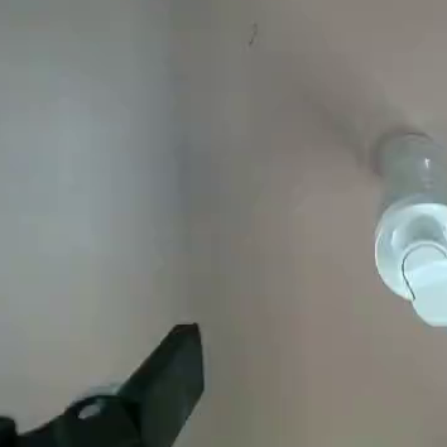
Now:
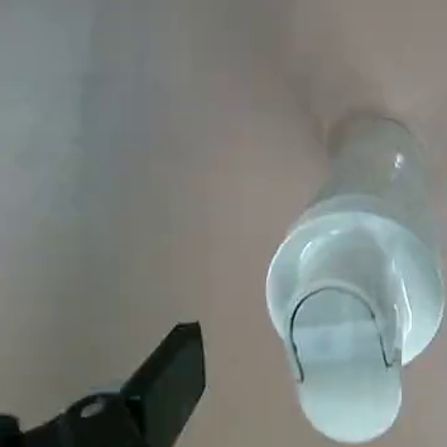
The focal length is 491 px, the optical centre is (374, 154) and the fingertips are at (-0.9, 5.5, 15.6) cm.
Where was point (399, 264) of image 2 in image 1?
out of view
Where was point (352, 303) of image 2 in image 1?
[432, 252]
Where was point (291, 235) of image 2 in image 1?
[381, 229]
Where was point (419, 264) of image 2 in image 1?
out of view
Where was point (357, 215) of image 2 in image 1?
[417, 207]
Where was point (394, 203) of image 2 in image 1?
[438, 195]
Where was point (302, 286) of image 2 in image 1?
[400, 253]
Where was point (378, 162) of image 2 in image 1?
[415, 168]
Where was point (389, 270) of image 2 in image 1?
[446, 234]
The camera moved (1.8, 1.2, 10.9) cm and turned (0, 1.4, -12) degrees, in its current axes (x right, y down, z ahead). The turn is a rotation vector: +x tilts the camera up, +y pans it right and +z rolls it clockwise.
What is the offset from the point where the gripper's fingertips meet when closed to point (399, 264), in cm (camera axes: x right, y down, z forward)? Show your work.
Match in image 1: out of view, so can't triangulate
Estimated depth ≈ 15.8 cm
Right of the camera = (x − centre x) × depth ÷ focal length = (399 − 374) × 15.8 ÷ 491 = 0.8 cm
Down from the camera = (y − centre y) × depth ÷ focal length = (264 − 154) × 15.8 ÷ 491 = 3.5 cm
From the fingertips = (right, down, depth) − fingertips = (0.8, 3.5, 15.8) − (-0.9, 5.5, 15.6) = (1.7, -2.0, 0.2) cm
Is that point where the fingertips would close? no
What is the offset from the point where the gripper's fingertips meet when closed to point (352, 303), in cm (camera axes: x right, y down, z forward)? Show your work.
Match in image 1: (432, 252)
Lens distortion: small
Without the rotation = (432, 252) rotated by (0, -1.4, 12) degrees = (398, 260)
Disparity in x = 398 − 352 = 46 px
Pixels from centre = 398 − 374 = 24 px
Depth = (focal length × move right − pixels from centre × move ahead) ÷ disparity = (491 × 1.8 − 24 × 10.9) ÷ 46 = (883.8 − 261.6) ÷ 46 = 622.2 ÷ 46 = 13.5 cm
Right of the camera = (x − centre x) × depth ÷ focal length = (352 − 374) × 13.5 ÷ 491 = -0.6 cm
Down from the camera = (y − centre y) × depth ÷ focal length = (303 − 154) × 13.5 ÷ 491 = 4.1 cm
From the fingertips = (right, down, depth) − fingertips = (-0.6, 4.1, 13.5) − (-0.9, 5.5, 15.6) = (0.3, -1.4, -2.1) cm
Is that point where the fingertips would close? maybe
